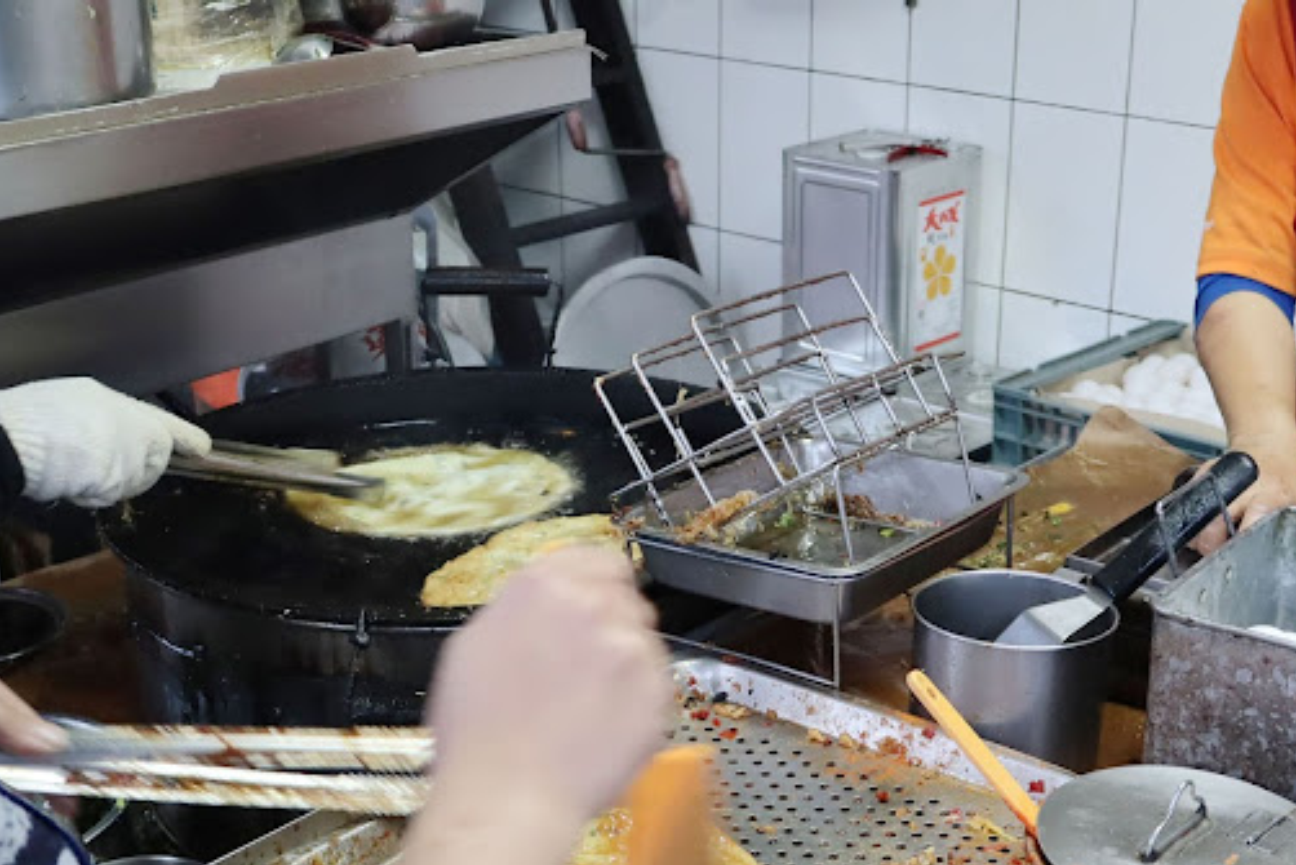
Measure the aluminum tray at (x=840, y=582) to the metal tongs at (x=231, y=765), straight line. -> 0.47 m
Measure point (x=1292, y=744) to point (x=858, y=734), straight line. -> 0.29 m
Measure point (x=16, y=760) to point (x=11, y=848), straight line. -> 0.16 m
Is the aluminum tray at (x=840, y=582) nearer the camera than the metal tongs at (x=231, y=765), or is it the reverse? -> The metal tongs
